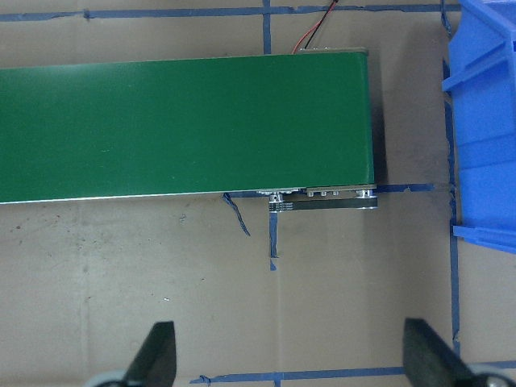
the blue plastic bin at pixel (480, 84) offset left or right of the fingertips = 24 cm to the right
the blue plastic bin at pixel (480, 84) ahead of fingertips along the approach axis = 28 cm
